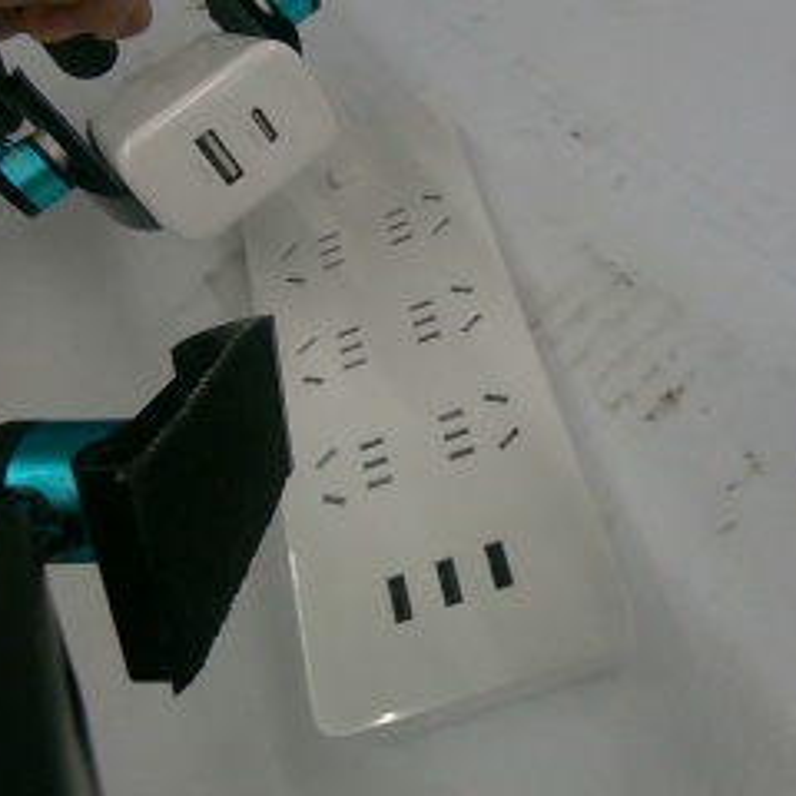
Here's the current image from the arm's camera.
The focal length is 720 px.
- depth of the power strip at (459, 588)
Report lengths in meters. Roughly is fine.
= 0.19
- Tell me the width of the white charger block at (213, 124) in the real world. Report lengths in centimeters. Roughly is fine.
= 5
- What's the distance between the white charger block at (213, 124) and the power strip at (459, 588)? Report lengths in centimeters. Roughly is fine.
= 13
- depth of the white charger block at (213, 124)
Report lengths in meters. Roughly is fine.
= 0.16
